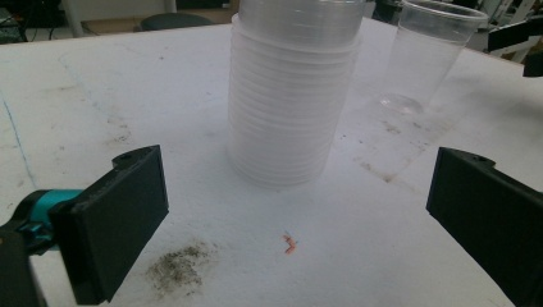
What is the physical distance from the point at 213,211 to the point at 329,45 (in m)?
0.102

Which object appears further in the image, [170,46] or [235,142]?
[170,46]

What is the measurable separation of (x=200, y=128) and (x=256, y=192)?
78 millimetres

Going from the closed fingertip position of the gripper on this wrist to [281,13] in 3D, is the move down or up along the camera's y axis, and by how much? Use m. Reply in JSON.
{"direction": "up", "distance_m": 0.066}

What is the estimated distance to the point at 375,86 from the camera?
13.05 inches

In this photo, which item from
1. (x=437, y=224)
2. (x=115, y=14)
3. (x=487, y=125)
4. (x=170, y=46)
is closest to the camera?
(x=437, y=224)

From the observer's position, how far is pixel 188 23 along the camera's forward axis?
1.148 metres

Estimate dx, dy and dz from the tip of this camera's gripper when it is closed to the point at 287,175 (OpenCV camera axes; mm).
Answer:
(0, 7, 54)

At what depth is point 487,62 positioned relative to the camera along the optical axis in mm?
493

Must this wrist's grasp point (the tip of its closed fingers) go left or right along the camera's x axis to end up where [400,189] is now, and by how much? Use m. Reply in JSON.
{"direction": "right", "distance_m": 0.076}

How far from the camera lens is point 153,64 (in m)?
0.301

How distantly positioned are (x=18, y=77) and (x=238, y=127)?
0.223 meters

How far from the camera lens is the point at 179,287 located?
116mm

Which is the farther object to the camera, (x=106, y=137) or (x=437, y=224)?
(x=106, y=137)

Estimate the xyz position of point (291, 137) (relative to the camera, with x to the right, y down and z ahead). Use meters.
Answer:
(0.011, -0.008, 0.151)

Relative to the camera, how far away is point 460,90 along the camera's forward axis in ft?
1.188

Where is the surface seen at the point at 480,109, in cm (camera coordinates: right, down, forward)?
(24.3, -5.0, 31.8)

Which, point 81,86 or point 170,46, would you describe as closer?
point 81,86

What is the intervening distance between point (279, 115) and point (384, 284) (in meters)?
0.095

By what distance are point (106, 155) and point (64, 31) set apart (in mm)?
1900

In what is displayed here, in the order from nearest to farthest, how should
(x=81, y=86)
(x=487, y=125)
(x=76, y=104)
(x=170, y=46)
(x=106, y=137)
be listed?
(x=106, y=137) → (x=76, y=104) → (x=81, y=86) → (x=487, y=125) → (x=170, y=46)

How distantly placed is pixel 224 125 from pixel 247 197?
0.079 m

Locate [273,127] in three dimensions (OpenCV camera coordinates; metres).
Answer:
(0.002, -0.014, 0.148)

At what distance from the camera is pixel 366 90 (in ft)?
1.043

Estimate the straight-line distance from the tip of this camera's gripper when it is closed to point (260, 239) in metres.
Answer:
0.049

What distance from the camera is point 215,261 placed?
0.127 meters

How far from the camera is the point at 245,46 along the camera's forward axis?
13.4cm
